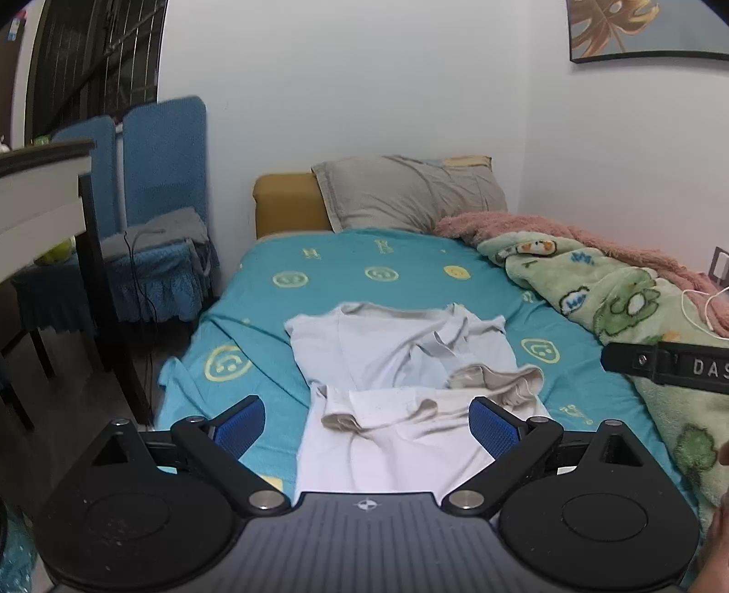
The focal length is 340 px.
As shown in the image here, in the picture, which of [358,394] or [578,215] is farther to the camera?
[578,215]

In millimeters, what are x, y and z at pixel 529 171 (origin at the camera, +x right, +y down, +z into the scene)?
(712, -554, 1290)

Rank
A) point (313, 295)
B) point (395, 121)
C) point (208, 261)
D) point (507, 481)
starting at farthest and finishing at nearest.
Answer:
point (395, 121) > point (208, 261) > point (313, 295) > point (507, 481)

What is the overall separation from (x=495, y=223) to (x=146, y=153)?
4.131 feet

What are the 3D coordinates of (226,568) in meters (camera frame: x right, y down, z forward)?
(-0.022, 0.042, 0.037)

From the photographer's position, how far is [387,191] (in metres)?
1.068

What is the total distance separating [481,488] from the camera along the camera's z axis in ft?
0.199

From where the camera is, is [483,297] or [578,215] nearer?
[483,297]

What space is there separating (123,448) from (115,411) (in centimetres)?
105.0

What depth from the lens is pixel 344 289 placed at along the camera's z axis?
68.1 cm

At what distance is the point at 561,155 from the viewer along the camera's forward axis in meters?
1.068

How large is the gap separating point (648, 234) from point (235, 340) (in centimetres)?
107.1

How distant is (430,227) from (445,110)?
0.527 metres

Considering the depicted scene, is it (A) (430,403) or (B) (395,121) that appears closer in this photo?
(A) (430,403)

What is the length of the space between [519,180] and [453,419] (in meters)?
1.352

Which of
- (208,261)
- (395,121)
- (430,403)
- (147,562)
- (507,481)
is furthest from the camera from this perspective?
(395,121)

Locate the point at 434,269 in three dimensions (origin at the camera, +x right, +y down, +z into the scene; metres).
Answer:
(0.171, -0.067, 0.824)

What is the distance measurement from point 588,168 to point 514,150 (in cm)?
41.0

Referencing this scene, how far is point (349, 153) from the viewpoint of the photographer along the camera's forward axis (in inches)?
47.42

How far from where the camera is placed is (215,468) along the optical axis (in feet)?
0.221

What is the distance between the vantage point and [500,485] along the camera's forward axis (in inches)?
2.41

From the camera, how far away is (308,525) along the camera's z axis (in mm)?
50

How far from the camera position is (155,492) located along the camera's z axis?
5.2cm
